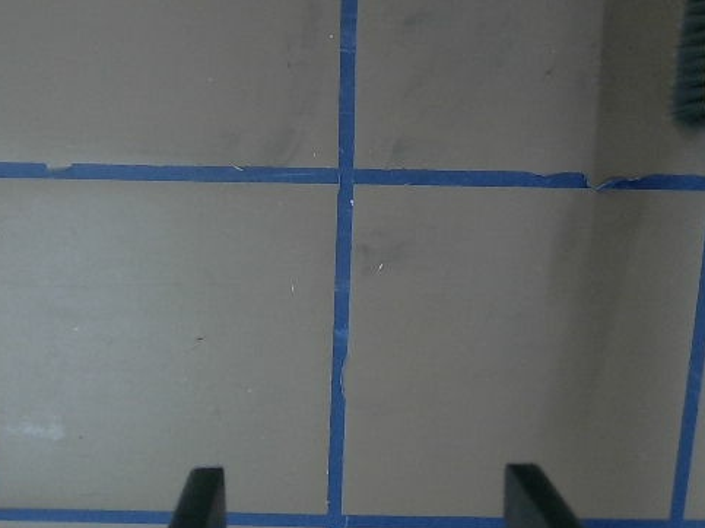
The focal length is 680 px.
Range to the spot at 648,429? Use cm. 47.6 centimetres
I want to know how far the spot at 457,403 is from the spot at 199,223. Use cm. 21.1 centimetres
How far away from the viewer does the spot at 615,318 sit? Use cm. 46.0 centimetres
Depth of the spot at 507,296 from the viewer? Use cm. 45.3 centimetres
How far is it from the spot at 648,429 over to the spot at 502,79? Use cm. 25.8 centimetres
